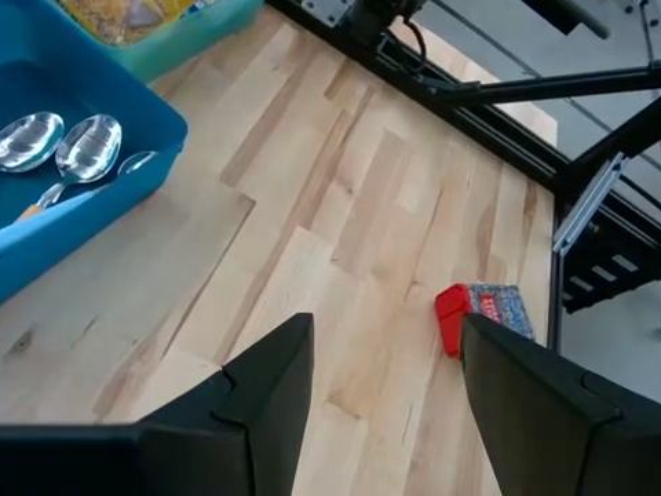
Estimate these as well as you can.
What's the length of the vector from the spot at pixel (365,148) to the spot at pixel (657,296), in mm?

Roughly 2309 mm.

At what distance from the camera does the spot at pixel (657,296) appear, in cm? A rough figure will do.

Roughly 215 cm.

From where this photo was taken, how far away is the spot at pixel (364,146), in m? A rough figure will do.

Roughly 0.53 m.

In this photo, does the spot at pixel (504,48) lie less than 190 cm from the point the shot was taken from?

No.

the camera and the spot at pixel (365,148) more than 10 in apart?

Yes.

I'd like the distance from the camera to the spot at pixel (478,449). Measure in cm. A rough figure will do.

About 40 cm.

